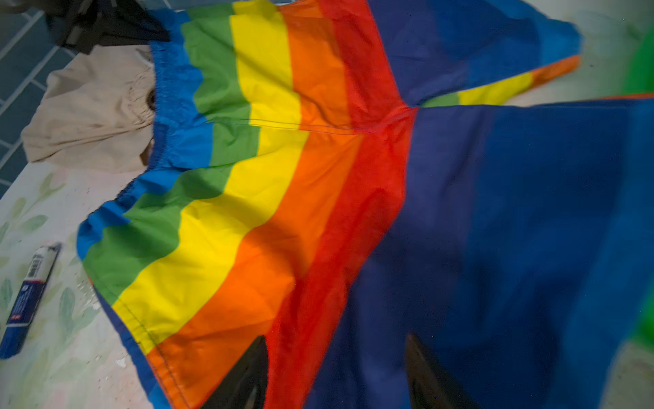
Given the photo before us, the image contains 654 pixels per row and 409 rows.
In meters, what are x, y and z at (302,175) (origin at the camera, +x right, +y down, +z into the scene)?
(-0.030, -0.035, 0.235)

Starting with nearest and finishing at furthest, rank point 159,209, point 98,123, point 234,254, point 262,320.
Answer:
point 262,320, point 234,254, point 159,209, point 98,123

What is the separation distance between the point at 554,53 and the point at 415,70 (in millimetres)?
140

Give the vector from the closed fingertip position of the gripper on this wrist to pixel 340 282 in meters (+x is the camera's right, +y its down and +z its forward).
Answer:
(0.008, 0.005, 0.100)

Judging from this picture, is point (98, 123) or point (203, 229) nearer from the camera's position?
point (203, 229)

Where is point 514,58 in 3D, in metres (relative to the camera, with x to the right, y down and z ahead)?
(0.188, -0.149, 0.238)

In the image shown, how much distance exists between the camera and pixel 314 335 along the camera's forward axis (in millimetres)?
182

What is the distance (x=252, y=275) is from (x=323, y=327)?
74mm

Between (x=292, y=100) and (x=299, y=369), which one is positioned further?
(x=292, y=100)

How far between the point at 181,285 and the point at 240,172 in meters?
0.11

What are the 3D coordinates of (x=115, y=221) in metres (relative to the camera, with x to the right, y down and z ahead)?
(-0.224, 0.009, 0.237)

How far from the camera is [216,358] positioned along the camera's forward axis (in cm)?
18.4

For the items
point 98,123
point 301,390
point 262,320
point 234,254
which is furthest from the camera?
point 98,123

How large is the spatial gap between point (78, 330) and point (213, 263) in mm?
234

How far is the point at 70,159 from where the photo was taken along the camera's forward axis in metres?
0.40

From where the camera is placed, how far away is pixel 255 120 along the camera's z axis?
0.825ft

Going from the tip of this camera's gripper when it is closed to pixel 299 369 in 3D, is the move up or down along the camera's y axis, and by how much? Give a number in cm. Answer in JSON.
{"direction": "down", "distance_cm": 6.1}

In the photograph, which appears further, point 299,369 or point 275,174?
point 275,174

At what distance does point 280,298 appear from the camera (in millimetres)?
192

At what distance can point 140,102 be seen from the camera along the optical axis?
14.34 inches

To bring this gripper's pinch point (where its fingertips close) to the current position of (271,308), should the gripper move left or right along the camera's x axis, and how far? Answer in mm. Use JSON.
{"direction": "left", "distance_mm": 49}

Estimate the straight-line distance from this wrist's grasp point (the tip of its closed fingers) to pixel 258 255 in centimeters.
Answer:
12.8

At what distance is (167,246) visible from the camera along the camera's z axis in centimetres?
22.0

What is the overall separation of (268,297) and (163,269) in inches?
4.10

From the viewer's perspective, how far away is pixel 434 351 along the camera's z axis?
169 millimetres

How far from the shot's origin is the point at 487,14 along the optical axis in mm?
267

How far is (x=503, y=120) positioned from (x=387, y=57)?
0.449 ft
